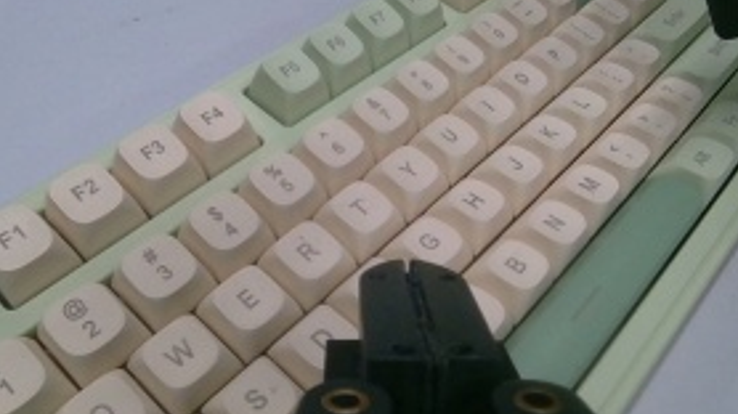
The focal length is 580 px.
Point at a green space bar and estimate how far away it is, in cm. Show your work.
Pixel: (558, 341)
Edge pixels: (583, 255), (635, 300)
Size in pixels = √((635 − 583)² + (300 − 255)²) = 69 px
Actual size ≈ 1.6 cm
Distance from the camera = focal length × actual size ÷ size in pixels = 580 × 1.6 ÷ 69 = 13.4 cm
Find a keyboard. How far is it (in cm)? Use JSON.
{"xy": [516, 128], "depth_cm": 17.5}
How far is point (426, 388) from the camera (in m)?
0.073
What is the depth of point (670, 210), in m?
0.157
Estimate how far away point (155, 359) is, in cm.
12.0
